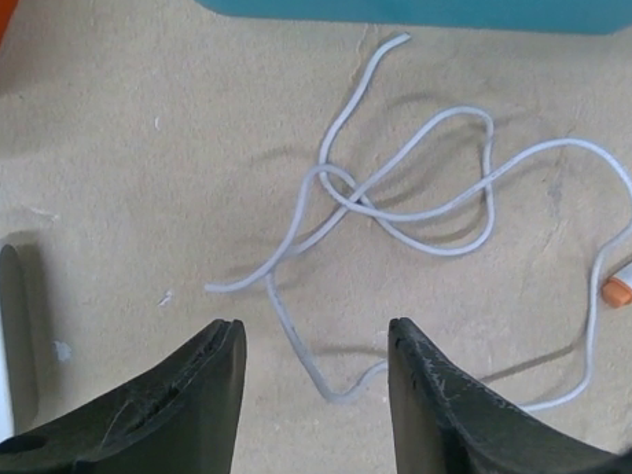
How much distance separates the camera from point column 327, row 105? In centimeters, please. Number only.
21.1
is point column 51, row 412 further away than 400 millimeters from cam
No.
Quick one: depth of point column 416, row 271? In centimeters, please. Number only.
22.1
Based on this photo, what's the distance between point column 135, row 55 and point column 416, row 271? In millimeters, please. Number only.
124
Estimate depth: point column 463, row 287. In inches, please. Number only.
8.8
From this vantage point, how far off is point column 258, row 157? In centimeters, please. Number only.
20.7
